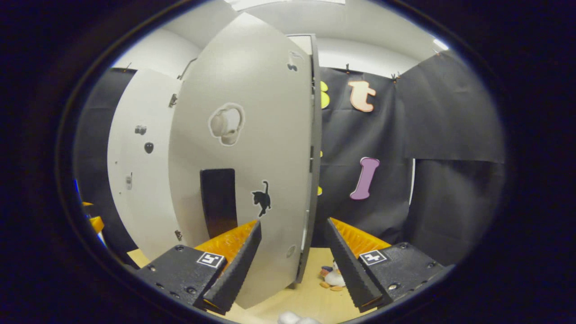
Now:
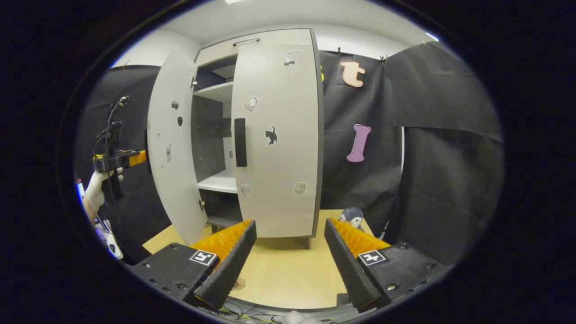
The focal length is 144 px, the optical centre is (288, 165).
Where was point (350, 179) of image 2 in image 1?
[352, 217]
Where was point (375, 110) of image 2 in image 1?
[386, 140]
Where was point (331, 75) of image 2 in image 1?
[338, 97]
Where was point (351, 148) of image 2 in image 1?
[356, 184]
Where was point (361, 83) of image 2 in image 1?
[370, 106]
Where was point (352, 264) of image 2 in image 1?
on the gripper
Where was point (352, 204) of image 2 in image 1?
hidden
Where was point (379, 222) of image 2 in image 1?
hidden
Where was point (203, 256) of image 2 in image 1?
on the gripper
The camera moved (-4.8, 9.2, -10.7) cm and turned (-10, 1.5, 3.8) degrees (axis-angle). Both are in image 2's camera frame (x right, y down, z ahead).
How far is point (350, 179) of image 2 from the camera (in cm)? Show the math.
Match in image 1: (352, 217)
Lens distortion: too large to triangulate
Depth ≈ 96.9 cm
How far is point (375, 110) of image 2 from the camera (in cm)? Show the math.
Match in image 1: (386, 140)
Lens distortion: too large to triangulate
Depth ≈ 80.4 cm
